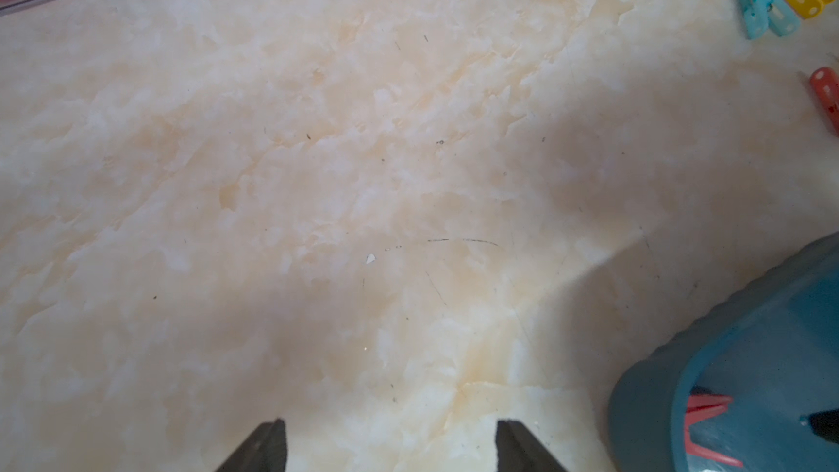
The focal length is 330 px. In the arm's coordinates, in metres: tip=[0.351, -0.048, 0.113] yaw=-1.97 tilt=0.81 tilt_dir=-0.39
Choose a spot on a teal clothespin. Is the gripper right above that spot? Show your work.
Teal clothespin: pixel (766, 11)
Going straight down, the gripper lands at: (389, 407)
Error right in the image ≈ 0.314 m
Error up in the image ≈ 0.282 m
Image right, in the arm's axes = (cos(yaw), sin(yaw)) = (cos(-1.97), sin(-1.97)) = (-0.389, -0.921)
Image up, in the arm's axes = (-sin(yaw), cos(yaw)) = (0.921, -0.389)
Move = error right × image right + error up × image up = 0.314 × (-0.389, -0.921) + 0.282 × (0.921, -0.389) = (0.138, -0.399) m
New position = tip + move = (0.351, -0.048) + (0.138, -0.399) = (0.489, -0.447) m
Distance to move = √(0.138² + (-0.399)²) = 0.422 m
Lined up (within 0.02 m)? 0.422 ≥ 0.02, so no
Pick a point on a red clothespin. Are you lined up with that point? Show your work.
Red clothespin: pixel (704, 406)
Going straight down, the gripper lands at: (389, 407)
Error right in the image ≈ 0.179 m
Error up in the image ≈ 0.001 m
Image right, in the arm's axes = (cos(yaw), sin(yaw)) = (cos(-1.97), sin(-1.97)) = (-0.389, -0.921)
Image up, in the arm's axes = (-sin(yaw), cos(yaw)) = (0.921, -0.389)
Move = error right × image right + error up × image up = 0.179 × (-0.389, -0.921) + 0.001 × (0.921, -0.389) = (-0.069, -0.165) m
New position = tip + move = (0.351, -0.048) + (-0.069, -0.165) = (0.282, -0.213) m
Distance to move = √((-0.069)² + (-0.165)²) = 0.179 m
Lined up (within 0.02 m)? 0.179 ≥ 0.02, so no
